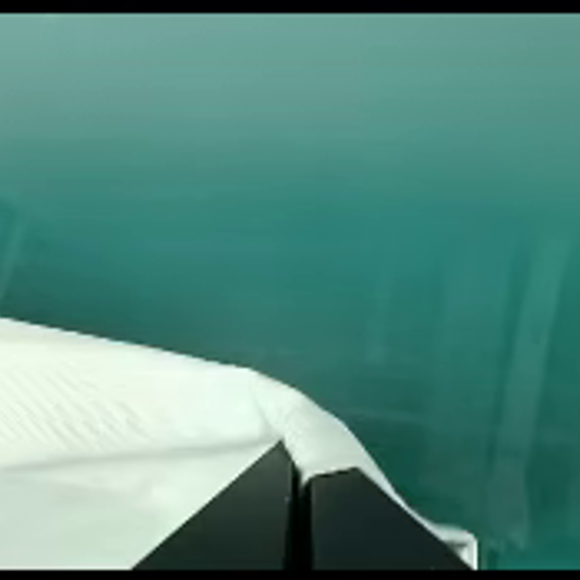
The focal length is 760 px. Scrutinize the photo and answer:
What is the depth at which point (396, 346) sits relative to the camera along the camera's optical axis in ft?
1.117

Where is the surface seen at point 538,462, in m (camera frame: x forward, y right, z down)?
(0.308, 0.100, 0.070)

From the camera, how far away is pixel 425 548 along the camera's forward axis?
108 millimetres

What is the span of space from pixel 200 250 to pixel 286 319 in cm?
6.2

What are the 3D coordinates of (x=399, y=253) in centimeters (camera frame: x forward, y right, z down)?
(36.0, 5.1, -1.7)

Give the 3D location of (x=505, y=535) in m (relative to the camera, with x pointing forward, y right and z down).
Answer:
(0.301, 0.086, 0.098)

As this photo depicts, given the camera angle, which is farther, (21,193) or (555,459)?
(21,193)

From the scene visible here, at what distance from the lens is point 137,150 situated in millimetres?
420

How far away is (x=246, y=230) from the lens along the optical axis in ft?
1.259

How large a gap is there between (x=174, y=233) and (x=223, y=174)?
4.1 cm

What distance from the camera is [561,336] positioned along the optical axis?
0.326 m

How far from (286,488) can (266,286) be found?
0.245 meters

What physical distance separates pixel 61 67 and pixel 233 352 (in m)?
0.218

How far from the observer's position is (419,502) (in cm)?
31.4

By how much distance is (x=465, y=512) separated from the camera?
12.09 inches

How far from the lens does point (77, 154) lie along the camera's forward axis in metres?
0.432

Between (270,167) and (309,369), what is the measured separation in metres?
0.110

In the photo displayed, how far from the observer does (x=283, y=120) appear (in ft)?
1.309

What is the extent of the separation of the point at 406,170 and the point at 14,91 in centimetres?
24.8
